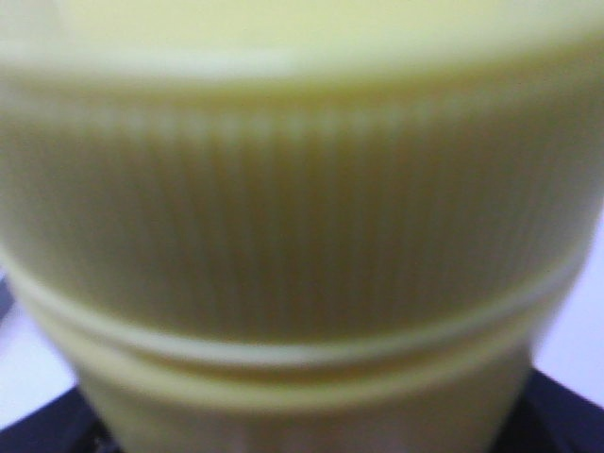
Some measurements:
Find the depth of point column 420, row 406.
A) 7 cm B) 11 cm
A) 7 cm
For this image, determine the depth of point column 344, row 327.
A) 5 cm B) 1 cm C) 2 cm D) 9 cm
D) 9 cm
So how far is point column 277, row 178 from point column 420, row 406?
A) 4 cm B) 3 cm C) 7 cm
A) 4 cm
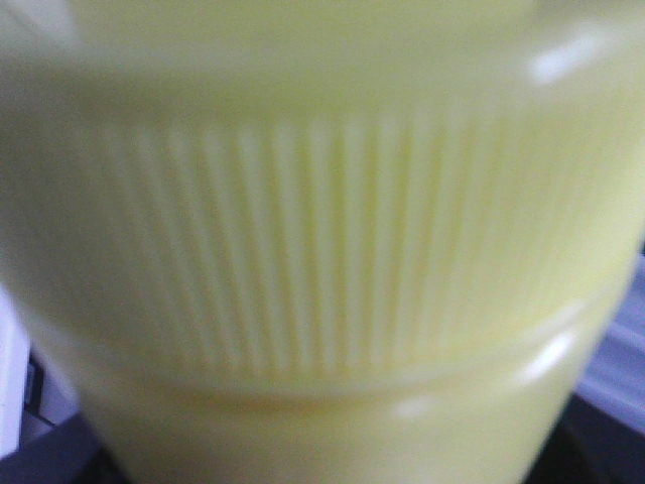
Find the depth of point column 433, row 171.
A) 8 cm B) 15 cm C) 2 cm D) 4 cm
A) 8 cm
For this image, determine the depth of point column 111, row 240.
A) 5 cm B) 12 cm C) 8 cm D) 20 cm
C) 8 cm
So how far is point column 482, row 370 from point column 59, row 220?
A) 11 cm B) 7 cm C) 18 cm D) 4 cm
A) 11 cm
